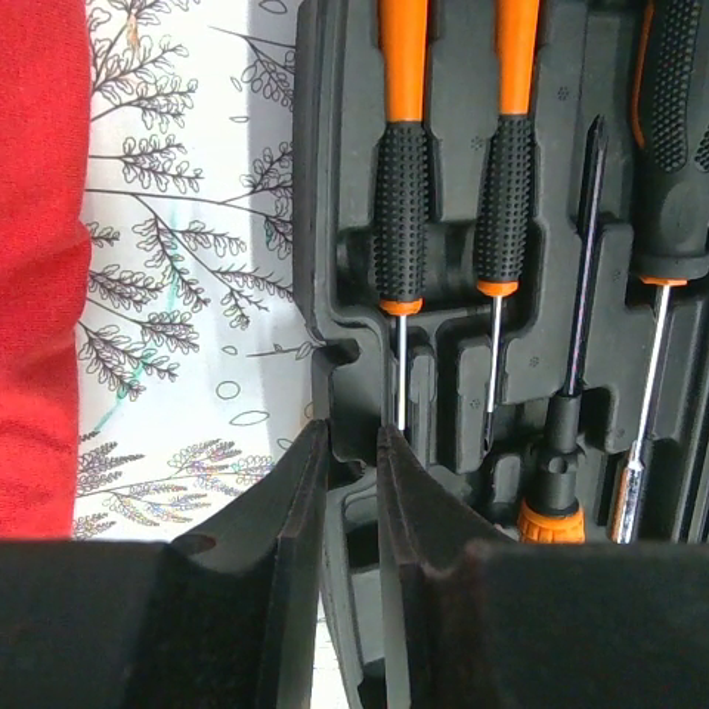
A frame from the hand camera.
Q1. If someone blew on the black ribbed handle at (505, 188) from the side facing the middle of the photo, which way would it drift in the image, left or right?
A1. Right

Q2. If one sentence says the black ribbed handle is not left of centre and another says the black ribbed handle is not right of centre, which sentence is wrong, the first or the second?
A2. The second

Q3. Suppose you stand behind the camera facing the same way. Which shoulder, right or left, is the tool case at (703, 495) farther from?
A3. Left

